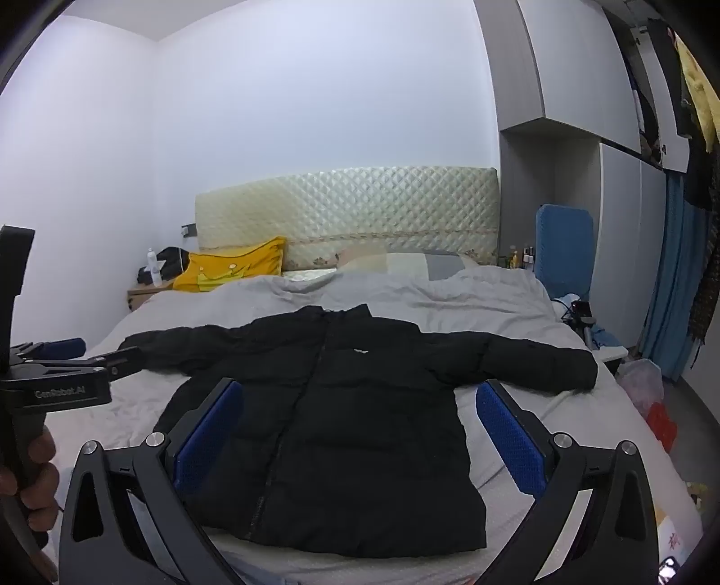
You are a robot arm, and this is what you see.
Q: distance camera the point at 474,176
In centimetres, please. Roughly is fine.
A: 121 cm
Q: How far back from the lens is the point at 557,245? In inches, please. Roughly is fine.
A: 36 in
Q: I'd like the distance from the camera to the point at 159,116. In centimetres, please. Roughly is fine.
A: 120 cm
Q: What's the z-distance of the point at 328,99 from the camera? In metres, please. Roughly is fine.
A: 1.19 m
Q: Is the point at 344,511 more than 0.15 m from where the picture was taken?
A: yes
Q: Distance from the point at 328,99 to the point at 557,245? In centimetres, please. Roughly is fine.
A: 133 cm
